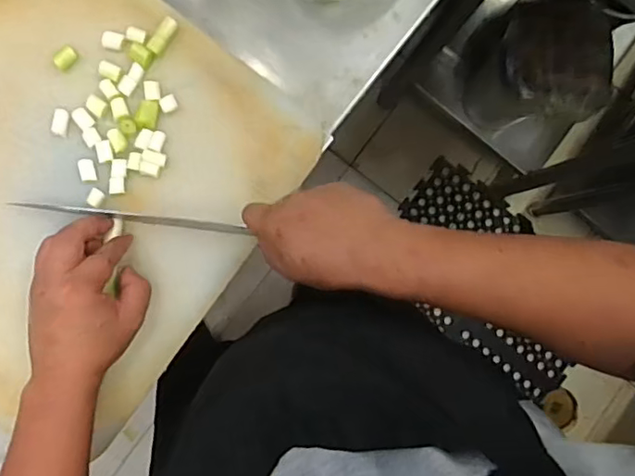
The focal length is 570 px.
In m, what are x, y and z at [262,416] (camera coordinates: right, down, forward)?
(-0.032, 0.100, 0.318)

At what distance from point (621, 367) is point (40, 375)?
16.27 inches

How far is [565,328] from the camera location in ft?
1.244

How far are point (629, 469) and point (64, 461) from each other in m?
0.362

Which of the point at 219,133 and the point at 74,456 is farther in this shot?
the point at 219,133

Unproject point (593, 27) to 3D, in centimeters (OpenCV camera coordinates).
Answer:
(50.0, -38.2, 106.0)

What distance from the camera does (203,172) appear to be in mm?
524

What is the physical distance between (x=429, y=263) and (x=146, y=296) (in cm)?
23.9

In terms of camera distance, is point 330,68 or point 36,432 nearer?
point 36,432

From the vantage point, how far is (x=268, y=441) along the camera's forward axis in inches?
12.49

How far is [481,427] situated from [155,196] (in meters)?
0.343

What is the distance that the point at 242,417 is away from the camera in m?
0.314

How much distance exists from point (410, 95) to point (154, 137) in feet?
3.258

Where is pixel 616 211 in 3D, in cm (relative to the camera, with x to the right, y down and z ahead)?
(71.4, -6.2, 139.4)

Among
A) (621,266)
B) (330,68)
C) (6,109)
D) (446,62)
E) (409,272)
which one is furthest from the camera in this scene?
(446,62)

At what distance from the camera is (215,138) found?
0.528 meters

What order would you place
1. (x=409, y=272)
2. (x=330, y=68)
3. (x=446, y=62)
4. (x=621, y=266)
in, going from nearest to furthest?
(x=621, y=266)
(x=409, y=272)
(x=330, y=68)
(x=446, y=62)

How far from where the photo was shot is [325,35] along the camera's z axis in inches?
23.34

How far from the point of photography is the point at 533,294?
38.6cm

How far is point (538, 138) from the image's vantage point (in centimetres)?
125.6

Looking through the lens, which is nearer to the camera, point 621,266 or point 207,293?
point 621,266

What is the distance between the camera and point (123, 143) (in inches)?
20.11

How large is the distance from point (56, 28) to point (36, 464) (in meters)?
0.368
